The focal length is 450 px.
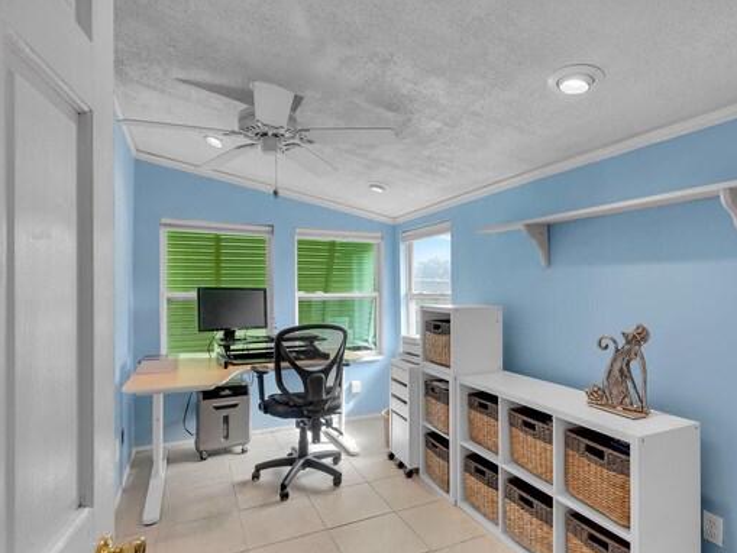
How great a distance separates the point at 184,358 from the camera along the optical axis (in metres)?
3.73

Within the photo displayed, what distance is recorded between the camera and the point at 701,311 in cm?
185

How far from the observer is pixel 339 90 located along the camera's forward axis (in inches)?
81.0

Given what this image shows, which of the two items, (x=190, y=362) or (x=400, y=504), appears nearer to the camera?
(x=400, y=504)

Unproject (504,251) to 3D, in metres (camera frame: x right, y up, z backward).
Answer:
(0.96, 0.18, -3.10)

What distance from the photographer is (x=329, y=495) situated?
292 cm

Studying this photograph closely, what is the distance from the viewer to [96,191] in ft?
2.31

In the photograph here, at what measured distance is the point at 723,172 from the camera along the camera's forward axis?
1.76 m

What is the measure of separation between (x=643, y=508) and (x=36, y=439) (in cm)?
194

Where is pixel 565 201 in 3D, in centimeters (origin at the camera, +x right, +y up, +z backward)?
(115, 44, -256)

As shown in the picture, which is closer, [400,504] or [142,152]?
[400,504]

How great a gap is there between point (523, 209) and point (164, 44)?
86.0 inches

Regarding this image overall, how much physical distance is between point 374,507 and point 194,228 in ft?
8.86

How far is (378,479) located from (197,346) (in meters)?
2.00

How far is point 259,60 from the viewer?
1.88 metres

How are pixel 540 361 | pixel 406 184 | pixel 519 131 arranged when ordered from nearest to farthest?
pixel 519 131 < pixel 540 361 < pixel 406 184

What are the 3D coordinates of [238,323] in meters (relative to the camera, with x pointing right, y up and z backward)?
(-1.07, -0.39, -3.78)

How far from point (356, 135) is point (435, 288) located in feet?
7.89

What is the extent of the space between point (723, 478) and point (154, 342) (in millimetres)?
3829

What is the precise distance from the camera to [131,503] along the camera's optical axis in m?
2.91

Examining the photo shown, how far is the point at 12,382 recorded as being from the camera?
499 millimetres

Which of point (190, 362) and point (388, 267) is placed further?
point (388, 267)

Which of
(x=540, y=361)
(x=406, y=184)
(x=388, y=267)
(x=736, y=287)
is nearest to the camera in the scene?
(x=736, y=287)
